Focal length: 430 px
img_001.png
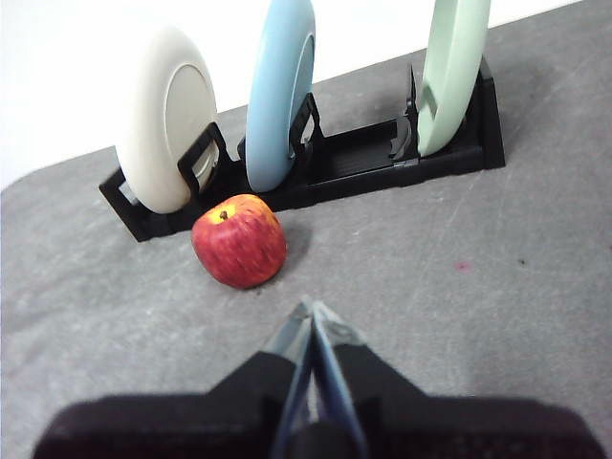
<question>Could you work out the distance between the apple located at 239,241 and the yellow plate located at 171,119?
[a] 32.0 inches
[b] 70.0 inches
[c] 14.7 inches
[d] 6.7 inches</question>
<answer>[d]</answer>
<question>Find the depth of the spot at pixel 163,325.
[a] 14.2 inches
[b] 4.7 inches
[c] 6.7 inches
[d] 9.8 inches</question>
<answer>[a]</answer>
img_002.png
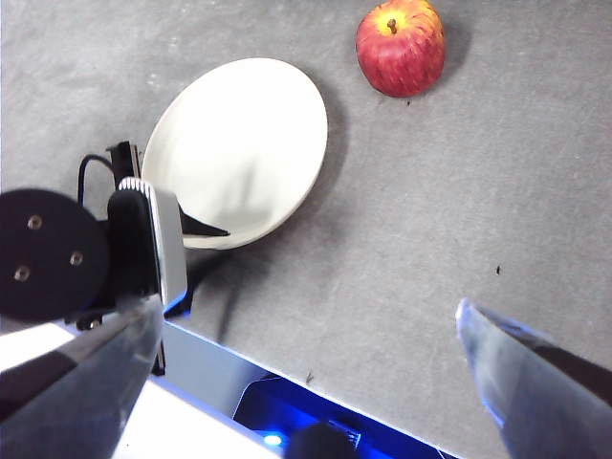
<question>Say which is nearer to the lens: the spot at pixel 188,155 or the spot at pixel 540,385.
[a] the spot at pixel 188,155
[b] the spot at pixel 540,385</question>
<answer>[b]</answer>
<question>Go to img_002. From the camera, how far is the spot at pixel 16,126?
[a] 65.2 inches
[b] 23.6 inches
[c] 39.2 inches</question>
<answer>[b]</answer>
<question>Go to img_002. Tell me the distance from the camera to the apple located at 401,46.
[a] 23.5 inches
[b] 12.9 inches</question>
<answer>[b]</answer>
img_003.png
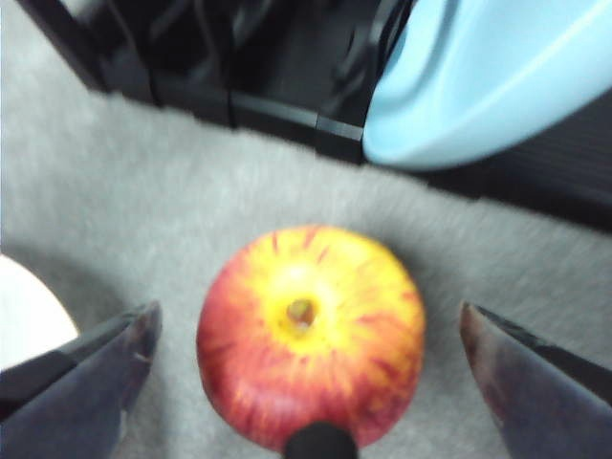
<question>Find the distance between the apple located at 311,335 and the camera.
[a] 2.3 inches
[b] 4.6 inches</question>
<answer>[b]</answer>
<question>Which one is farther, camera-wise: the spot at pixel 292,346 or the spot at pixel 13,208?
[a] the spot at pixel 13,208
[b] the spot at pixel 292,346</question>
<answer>[a]</answer>
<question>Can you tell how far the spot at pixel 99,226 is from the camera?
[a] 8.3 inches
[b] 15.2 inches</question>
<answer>[a]</answer>
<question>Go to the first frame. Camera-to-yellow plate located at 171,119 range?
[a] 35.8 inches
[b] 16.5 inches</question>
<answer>[b]</answer>
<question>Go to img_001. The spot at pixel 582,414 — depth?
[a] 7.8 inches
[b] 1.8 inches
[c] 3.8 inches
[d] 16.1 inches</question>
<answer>[a]</answer>
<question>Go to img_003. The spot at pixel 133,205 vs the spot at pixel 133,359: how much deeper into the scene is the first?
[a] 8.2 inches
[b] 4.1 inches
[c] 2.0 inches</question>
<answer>[b]</answer>
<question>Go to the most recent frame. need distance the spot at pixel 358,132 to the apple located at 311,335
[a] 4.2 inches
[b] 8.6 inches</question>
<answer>[a]</answer>
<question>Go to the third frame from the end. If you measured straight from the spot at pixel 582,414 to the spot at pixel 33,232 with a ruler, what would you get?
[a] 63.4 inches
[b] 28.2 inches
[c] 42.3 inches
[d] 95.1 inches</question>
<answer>[b]</answer>
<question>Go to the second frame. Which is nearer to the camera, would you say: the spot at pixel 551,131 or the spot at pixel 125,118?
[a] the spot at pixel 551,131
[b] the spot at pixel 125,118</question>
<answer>[a]</answer>
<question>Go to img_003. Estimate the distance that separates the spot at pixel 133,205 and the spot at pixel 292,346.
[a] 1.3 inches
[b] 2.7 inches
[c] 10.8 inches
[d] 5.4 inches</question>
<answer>[d]</answer>
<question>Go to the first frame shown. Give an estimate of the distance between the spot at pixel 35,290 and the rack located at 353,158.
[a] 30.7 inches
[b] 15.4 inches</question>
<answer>[b]</answer>
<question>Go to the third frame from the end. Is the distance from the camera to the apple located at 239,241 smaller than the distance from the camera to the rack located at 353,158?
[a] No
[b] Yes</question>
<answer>[b]</answer>
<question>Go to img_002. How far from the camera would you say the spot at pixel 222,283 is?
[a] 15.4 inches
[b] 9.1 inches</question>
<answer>[a]</answer>
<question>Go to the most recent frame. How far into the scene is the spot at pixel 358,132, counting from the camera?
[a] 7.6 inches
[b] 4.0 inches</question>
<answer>[a]</answer>
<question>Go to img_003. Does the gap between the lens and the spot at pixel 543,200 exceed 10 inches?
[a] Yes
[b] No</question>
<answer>[b]</answer>
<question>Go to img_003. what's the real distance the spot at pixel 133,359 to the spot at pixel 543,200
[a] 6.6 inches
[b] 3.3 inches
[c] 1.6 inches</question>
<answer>[a]</answer>
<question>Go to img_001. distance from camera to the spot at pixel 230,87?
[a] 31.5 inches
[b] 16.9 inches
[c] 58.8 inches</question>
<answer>[a]</answer>
